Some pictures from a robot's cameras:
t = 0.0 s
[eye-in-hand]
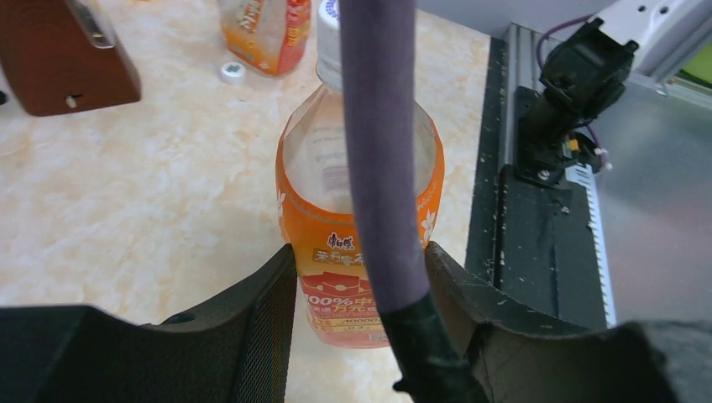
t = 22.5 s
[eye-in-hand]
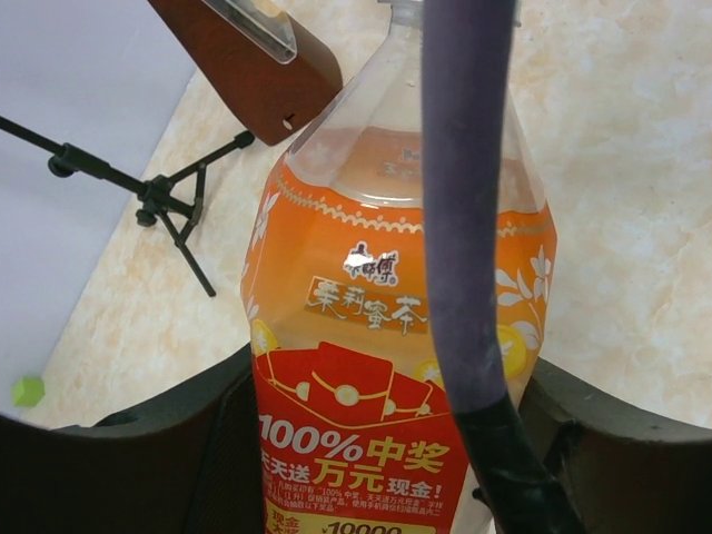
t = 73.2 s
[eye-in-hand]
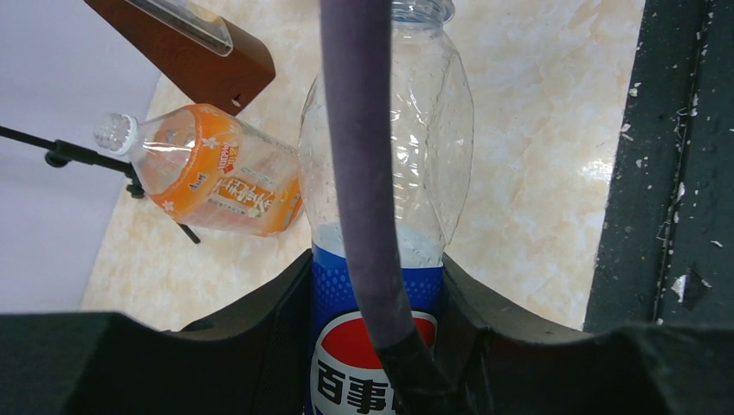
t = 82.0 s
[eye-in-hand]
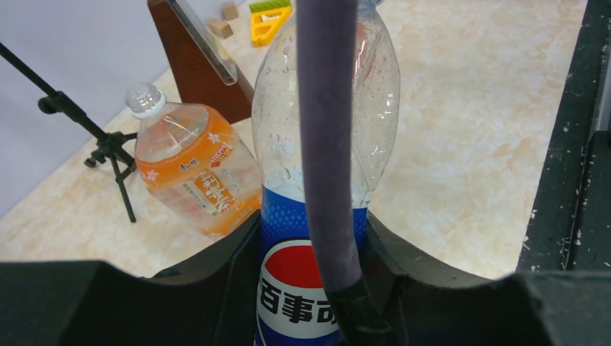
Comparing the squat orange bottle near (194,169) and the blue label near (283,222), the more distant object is the squat orange bottle.
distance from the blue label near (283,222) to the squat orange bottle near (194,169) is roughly 21 cm
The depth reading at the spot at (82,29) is 54 cm.
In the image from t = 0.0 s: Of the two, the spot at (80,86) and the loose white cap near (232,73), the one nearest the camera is the spot at (80,86).
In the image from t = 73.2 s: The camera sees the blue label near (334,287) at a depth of 11 cm.
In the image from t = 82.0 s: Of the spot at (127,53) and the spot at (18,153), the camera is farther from the spot at (127,53).
